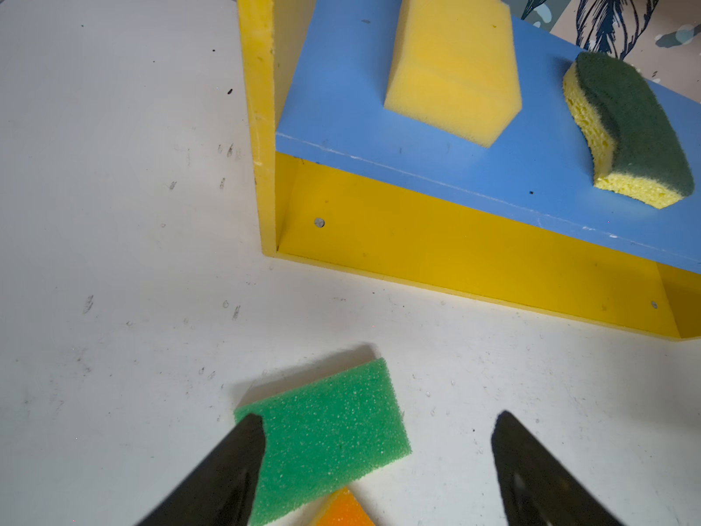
Is the green-topped sponge at (x=330, y=437) farther from the camera than the surface at (x=30, y=98), or is it the other way around?
a) the green-topped sponge at (x=330, y=437) b) the surface at (x=30, y=98)
Answer:
b
Which is closer to the camera if you compare the surface at (x=688, y=385) and the surface at (x=562, y=57)?
a) the surface at (x=688, y=385) b) the surface at (x=562, y=57)
Answer:
b
If you measured from the camera, would the surface at (x=336, y=476) or the surface at (x=168, y=256) be closer?
a) the surface at (x=168, y=256) b) the surface at (x=336, y=476)
Answer:
b
What distance is the surface at (x=652, y=505) from the camera at?
a) 43.7 centimetres b) 72.6 centimetres c) 26.3 centimetres d) 120.8 centimetres
Answer:
c
Guess how far the surface at (x=176, y=240) is from the lens.
a) 14.5 centimetres b) 4.4 centimetres c) 8.0 centimetres d) 26.2 centimetres
Answer:
d
Length of the straight line joining the green-topped sponge at (x=330, y=437) and the surface at (x=652, y=505)?
a) 7.2 centimetres b) 68.0 centimetres c) 32.2 centimetres d) 15.3 centimetres
Answer:
c
For the log: distance between the surface at (x=688, y=385) and the surface at (x=168, y=256)?
a) 57.7 centimetres b) 102.2 centimetres
Answer:
a
